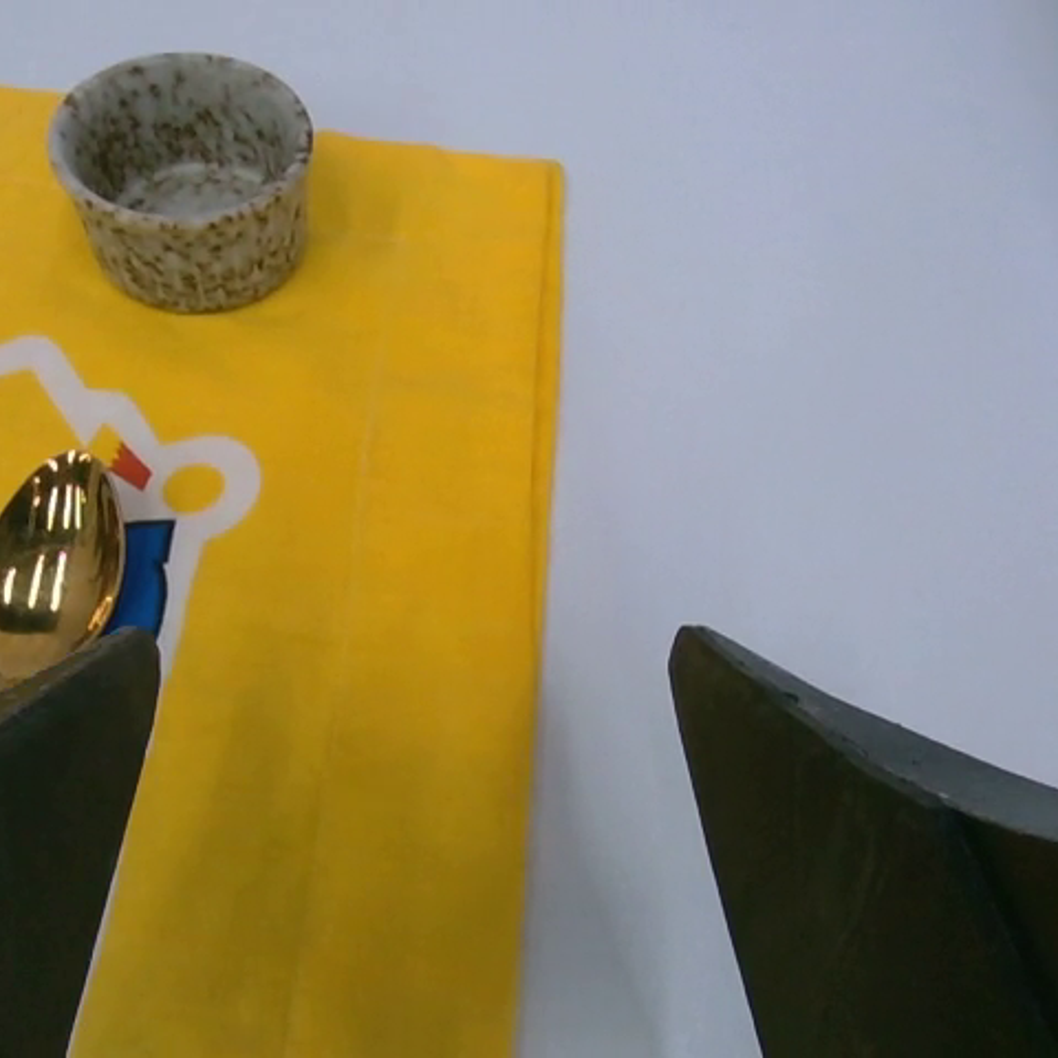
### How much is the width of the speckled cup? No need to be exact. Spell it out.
six centimetres

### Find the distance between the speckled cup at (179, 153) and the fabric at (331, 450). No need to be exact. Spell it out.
twelve centimetres

